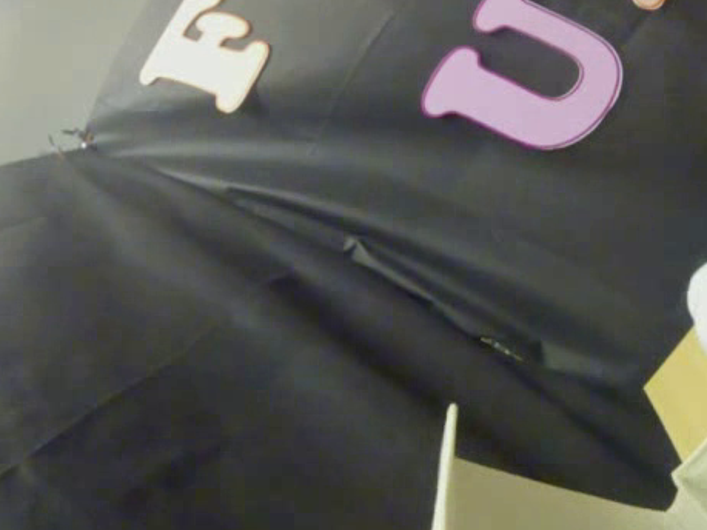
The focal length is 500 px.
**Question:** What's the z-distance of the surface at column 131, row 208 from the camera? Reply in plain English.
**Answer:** Seen from the camera, the surface at column 131, row 208 lies at a depth of 88.8 cm.

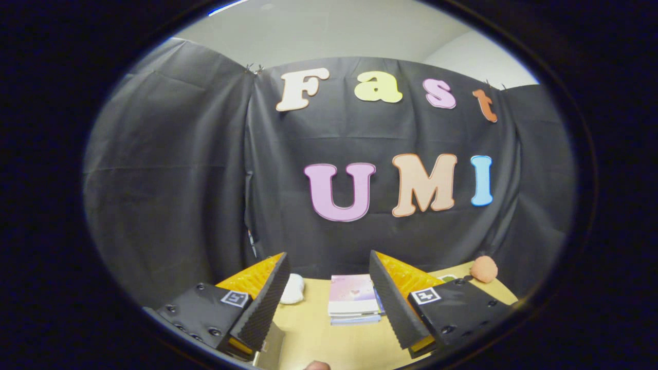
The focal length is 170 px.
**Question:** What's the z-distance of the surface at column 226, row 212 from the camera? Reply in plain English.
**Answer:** Seen from the camera, the surface at column 226, row 212 lies at a depth of 70.1 cm.

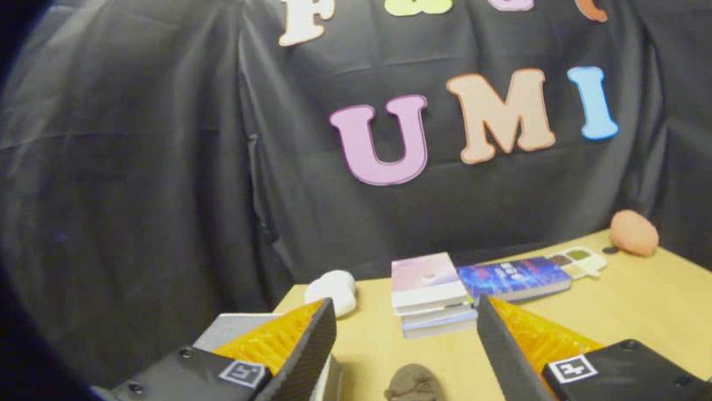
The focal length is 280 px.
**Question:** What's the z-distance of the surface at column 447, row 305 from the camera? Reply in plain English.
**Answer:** Seen from the camera, the surface at column 447, row 305 lies at a depth of 52.6 cm.

